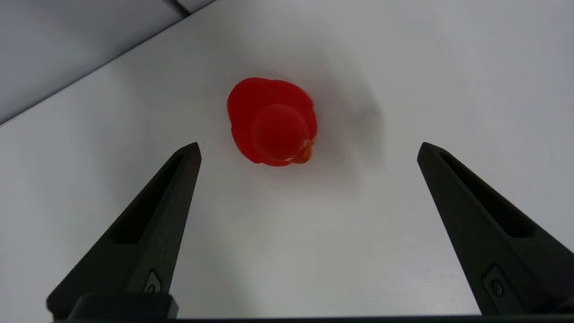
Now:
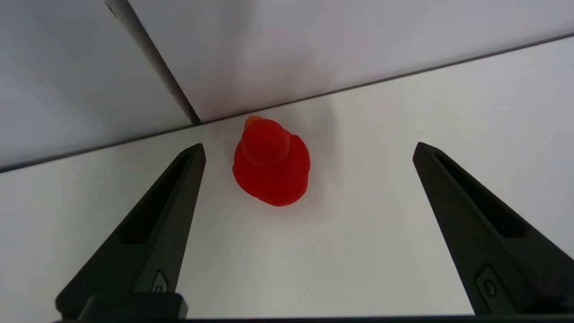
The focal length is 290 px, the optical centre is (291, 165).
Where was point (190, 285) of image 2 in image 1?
[220, 180]
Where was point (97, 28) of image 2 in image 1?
out of view
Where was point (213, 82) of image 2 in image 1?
out of view
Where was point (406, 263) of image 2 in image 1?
[449, 126]
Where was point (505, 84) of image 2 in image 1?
out of view
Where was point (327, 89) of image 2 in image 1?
out of view
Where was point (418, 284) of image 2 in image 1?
[465, 148]
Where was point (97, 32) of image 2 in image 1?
out of view
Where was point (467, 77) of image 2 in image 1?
out of view
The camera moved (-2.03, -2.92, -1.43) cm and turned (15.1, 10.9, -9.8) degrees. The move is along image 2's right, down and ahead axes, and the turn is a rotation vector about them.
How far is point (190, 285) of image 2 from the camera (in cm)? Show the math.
Same point in image 1: (220, 180)
Lens distortion: small
Without the rotation = (220, 180) rotated by (-15.1, -10.9, 9.8) degrees = (144, 244)
Disparity in x = 144 − 190 = -46 px
Pixels from centre = 144 − 291 = -147 px
Depth = (focal length × move right − pixels from centre × move ahead) / disparity = (290 × (-2.03) − (-147) × (-1.43)) / (-46) = (-588.7 − 210.21) / (-46) = -798.91 / (-46) = 17.4 cm
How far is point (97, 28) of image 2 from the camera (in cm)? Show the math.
Same point in image 1: out of view, so can't triangulate
Depth ≈ 9.9 cm
